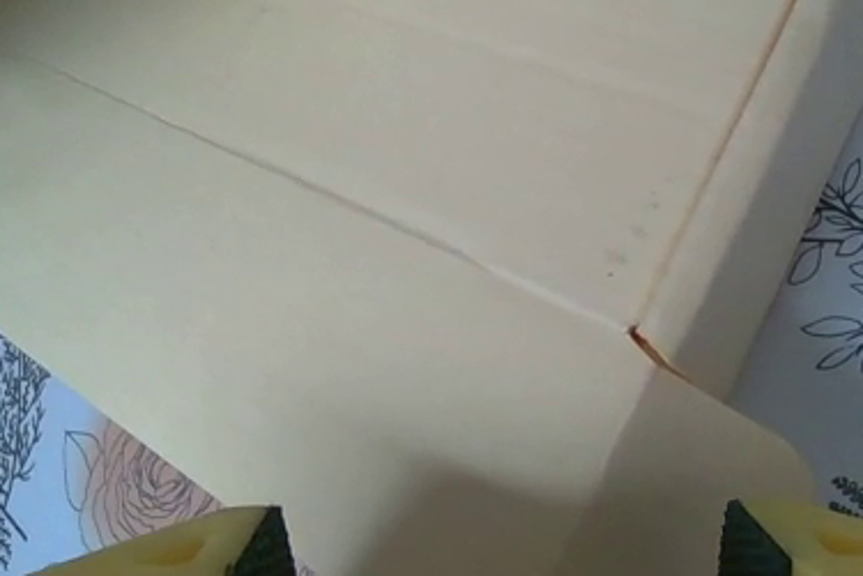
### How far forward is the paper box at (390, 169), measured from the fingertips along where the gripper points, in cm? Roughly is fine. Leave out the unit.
4

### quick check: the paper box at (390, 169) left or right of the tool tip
left

